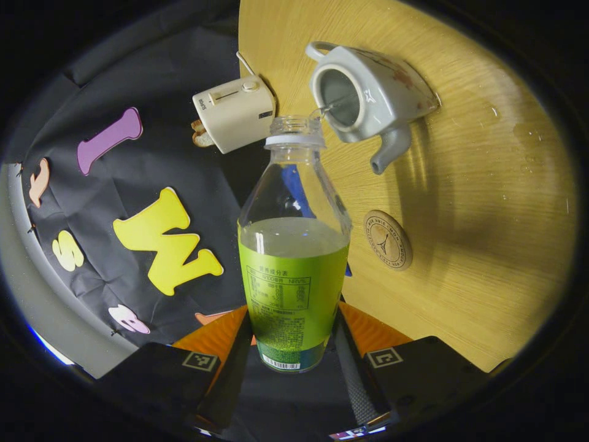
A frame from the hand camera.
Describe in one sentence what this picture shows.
A gripper holds an open, green-labelled plastic bottle near a pale teapot, a small toaster and a round coaster, with colourful letter cutouts on a black backdrop.

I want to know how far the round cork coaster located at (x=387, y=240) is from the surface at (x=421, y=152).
Roughly 188 millimeters.

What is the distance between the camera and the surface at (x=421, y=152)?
Around 150 millimeters.

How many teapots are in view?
Just one

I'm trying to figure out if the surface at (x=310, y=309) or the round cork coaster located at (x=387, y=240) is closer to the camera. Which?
The nearer one is the surface at (x=310, y=309).

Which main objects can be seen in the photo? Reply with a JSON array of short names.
["bottle", "teapot", "toaster", "coaster", "letter cutouts", "table", "gripper"]

